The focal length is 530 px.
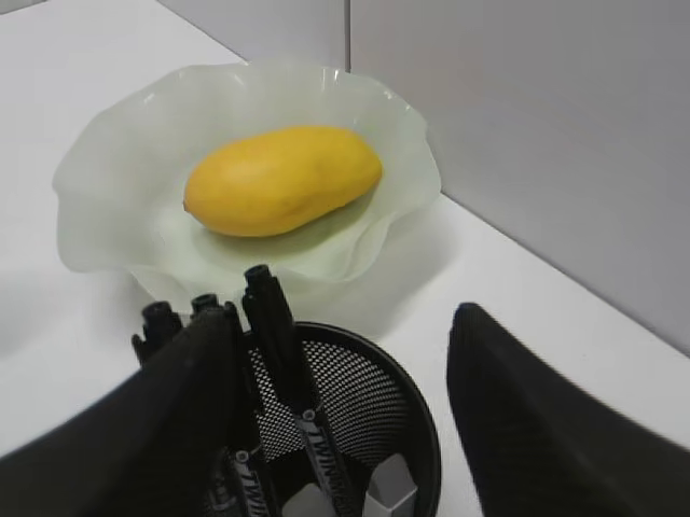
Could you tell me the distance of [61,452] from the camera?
0.068m

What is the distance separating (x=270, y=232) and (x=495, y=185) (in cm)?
13.9

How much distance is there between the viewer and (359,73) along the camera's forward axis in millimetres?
377

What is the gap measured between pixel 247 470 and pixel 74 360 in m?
0.179

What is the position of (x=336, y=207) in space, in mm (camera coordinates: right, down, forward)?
(-7, -20, 340)

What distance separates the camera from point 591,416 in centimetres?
7.7

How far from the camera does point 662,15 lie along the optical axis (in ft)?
0.674

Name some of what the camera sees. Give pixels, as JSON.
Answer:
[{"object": "pale eraser", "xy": [390, 483]}]

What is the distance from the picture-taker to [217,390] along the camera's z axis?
0.357ft

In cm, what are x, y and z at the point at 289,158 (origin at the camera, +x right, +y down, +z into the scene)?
(-3.4, -4.7, 30.8)

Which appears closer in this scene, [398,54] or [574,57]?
[574,57]

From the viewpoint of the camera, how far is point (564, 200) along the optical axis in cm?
28.6

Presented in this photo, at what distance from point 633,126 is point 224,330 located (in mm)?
208

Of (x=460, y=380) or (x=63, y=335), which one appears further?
(x=63, y=335)

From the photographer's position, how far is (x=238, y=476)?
14.8 centimetres

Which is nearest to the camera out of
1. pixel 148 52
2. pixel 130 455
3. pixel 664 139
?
pixel 130 455

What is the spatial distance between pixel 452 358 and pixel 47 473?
80 mm

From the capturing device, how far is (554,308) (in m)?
0.284
